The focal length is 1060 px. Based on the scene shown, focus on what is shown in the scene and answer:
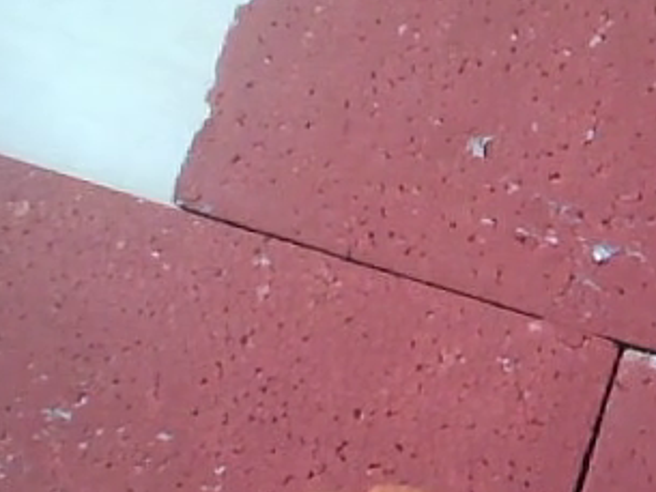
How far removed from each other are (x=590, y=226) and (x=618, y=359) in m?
0.035

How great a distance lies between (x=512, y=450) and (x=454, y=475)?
0.016 meters

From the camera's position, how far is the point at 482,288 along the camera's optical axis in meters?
0.273

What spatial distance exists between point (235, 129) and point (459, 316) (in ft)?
0.265

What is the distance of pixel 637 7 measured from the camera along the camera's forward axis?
0.276 m

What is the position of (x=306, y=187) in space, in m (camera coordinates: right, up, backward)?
(-0.006, 0.016, -0.287)

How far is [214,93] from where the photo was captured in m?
0.298

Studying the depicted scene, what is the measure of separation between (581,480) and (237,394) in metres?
0.092

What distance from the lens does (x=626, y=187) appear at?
0.269 metres

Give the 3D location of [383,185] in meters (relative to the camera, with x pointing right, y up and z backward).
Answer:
(0.015, 0.016, -0.283)

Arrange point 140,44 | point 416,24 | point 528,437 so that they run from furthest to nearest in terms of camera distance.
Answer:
point 140,44 → point 416,24 → point 528,437

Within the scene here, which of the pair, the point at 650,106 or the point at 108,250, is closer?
the point at 650,106

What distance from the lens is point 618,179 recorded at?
27.0 cm

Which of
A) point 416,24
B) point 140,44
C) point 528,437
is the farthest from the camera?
point 140,44

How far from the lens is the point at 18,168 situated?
30.7 cm

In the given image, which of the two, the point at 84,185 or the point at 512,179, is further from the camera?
the point at 84,185

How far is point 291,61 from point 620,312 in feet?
0.366

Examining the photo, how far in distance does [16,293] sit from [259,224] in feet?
0.235

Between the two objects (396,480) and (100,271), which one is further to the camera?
(100,271)

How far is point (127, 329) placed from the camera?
292 millimetres

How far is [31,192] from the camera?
0.304 m

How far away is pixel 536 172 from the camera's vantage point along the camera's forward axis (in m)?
0.275

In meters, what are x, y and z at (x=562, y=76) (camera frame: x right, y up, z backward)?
(0.061, 0.044, -0.277)
